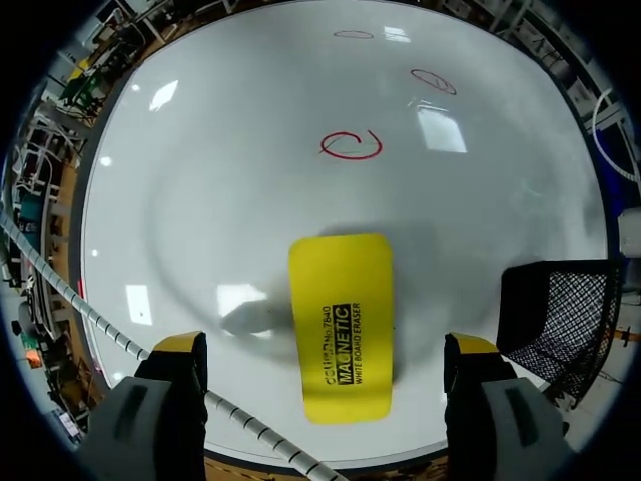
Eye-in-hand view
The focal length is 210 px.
Estimate how far from the lens the eraser located at (343, 326) is. -> roughly 9.4 centimeters
What is the distance between the camera and pixel (415, 75)? -> roughly 13.1 centimeters
Is distance camera to pixel (408, 319) smaller than 5.6 centimeters? -> no
Need depth of pixel (466, 183) from the camera. -> roughly 12.3 centimeters
